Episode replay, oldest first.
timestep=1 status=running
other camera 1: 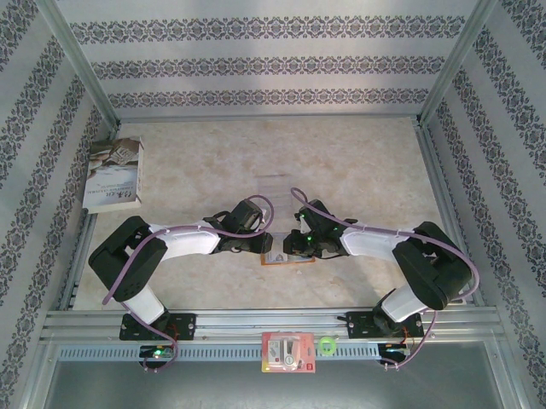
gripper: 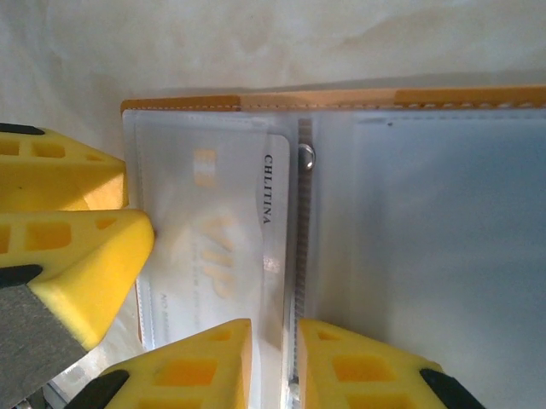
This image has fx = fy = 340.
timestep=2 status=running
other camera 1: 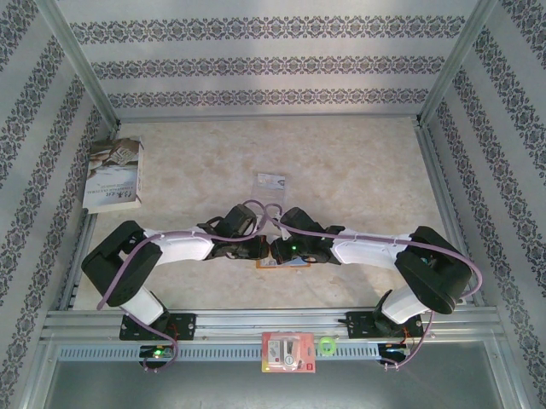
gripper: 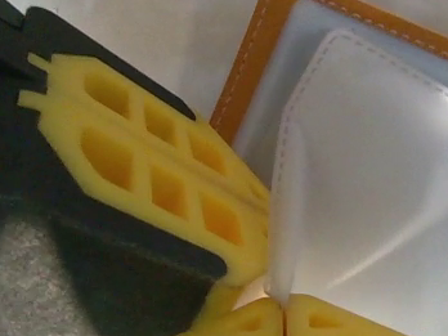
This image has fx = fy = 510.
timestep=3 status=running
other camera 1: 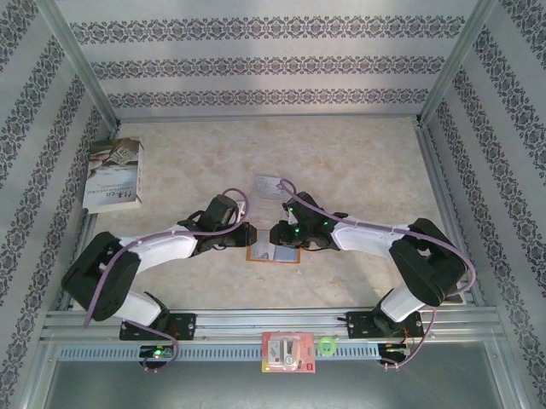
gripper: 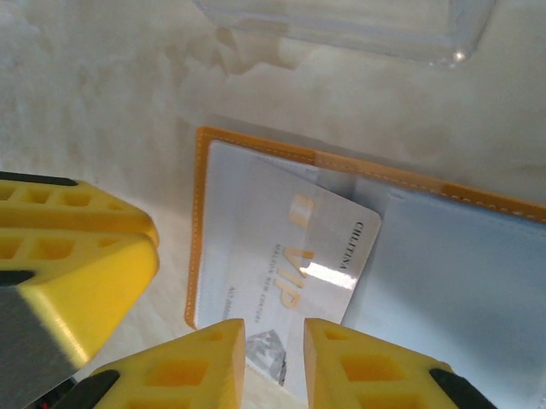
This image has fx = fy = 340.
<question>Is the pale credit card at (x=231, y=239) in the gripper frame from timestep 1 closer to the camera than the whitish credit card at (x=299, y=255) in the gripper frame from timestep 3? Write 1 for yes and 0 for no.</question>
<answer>1</answer>
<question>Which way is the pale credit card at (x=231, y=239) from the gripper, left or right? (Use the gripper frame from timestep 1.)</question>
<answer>Left.</answer>
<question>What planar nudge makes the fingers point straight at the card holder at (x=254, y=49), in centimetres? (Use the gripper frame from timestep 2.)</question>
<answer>0.7 centimetres to the left and 3.3 centimetres up.</answer>
